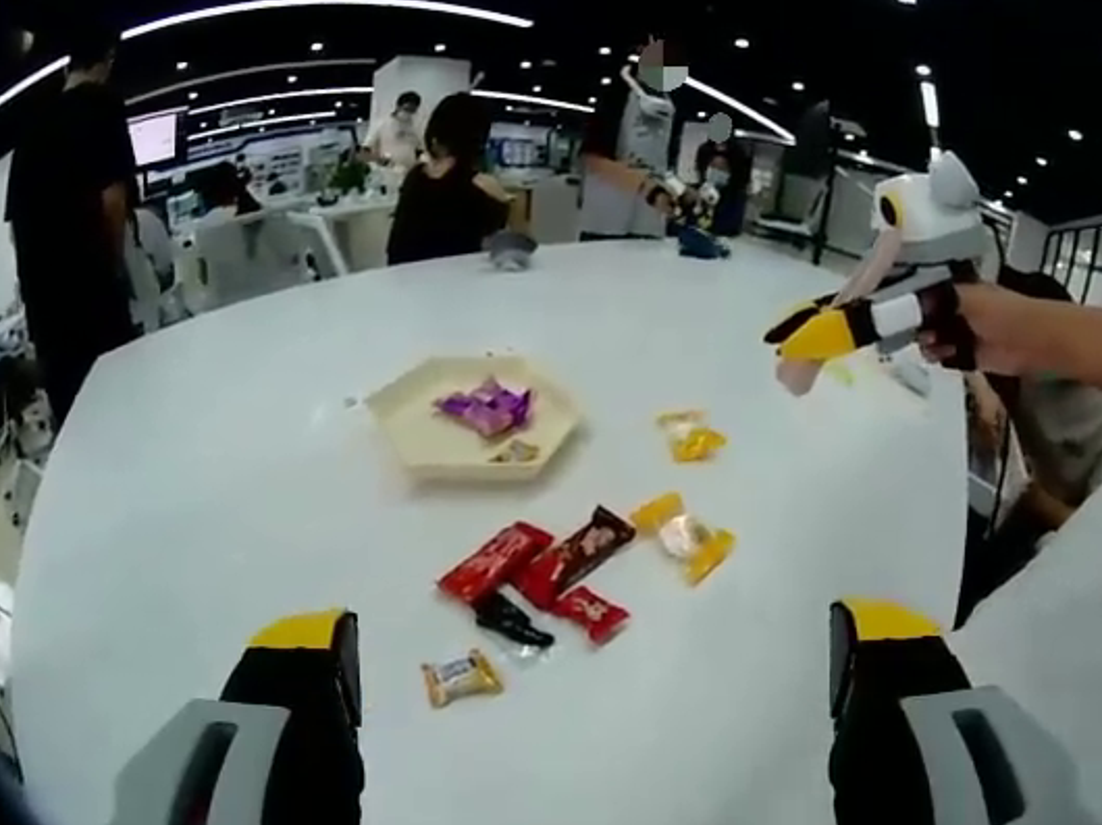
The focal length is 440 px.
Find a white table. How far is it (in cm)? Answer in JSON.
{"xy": [221, 456], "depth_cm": 33.4}
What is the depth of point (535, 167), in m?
5.183
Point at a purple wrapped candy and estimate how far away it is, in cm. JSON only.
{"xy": [485, 406], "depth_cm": 43.3}
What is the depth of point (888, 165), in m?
4.035
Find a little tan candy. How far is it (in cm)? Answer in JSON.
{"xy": [460, 678], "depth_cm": 20.4}
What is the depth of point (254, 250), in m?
1.249
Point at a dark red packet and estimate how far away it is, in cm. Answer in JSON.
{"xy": [574, 553], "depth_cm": 29.0}
